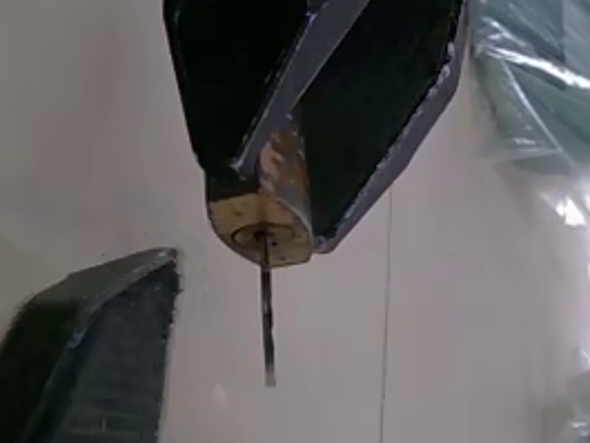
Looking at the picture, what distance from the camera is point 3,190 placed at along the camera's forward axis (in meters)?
0.17

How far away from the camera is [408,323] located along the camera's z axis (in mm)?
334

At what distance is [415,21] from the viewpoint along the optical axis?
0.388ft

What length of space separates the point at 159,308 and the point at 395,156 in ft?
0.13

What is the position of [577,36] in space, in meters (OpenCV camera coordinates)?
(0.152, -0.099, 0.467)

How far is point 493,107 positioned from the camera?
44.8cm

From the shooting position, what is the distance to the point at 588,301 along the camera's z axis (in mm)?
559

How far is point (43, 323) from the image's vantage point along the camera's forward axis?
72mm

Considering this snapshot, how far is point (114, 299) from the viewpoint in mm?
77

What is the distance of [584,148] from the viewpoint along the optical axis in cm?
47.4

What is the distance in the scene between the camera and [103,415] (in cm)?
7.3

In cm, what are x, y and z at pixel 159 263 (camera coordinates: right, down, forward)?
(-1.4, 0.4, 9.0)

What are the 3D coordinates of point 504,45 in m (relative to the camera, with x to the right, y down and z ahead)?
(0.108, -0.091, 0.450)
